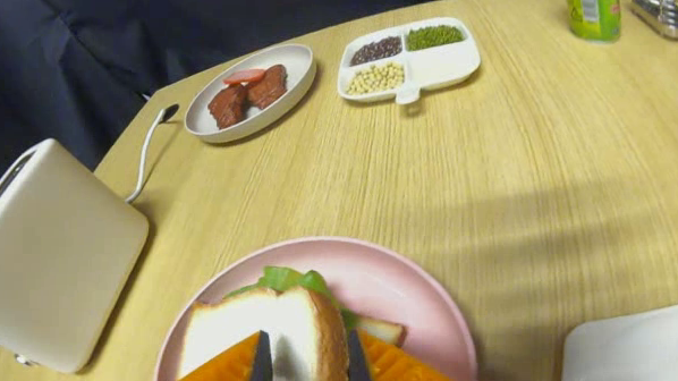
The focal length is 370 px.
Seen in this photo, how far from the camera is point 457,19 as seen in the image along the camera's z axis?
41.0 centimetres

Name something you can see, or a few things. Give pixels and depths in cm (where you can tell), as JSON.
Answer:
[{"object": "pink plate", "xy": [408, 297], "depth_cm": 20.1}, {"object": "leafy greens", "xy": [295, 280]}, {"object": "top bread slice", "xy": [295, 360], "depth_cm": 13.7}]

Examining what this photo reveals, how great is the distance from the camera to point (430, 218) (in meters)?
0.251

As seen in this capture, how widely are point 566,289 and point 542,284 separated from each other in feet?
0.052

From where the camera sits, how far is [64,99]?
796 mm

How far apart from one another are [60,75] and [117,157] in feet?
1.634

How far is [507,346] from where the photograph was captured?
173 millimetres

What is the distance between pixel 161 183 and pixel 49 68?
0.737 meters

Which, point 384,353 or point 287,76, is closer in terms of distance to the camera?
point 384,353

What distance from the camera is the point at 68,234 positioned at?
26.2 cm

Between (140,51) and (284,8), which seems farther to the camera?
(140,51)

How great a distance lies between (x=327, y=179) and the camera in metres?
0.321

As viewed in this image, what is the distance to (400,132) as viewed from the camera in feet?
1.063

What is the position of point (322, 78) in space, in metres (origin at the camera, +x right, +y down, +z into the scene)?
(-0.019, -0.163, 0.453)

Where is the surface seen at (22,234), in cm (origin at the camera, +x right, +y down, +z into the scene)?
(-25.3, 4.2, 21.7)

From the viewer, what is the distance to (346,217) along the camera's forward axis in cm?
28.4

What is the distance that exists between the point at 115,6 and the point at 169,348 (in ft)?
3.148

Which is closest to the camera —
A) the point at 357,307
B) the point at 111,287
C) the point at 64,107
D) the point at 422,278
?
the point at 422,278
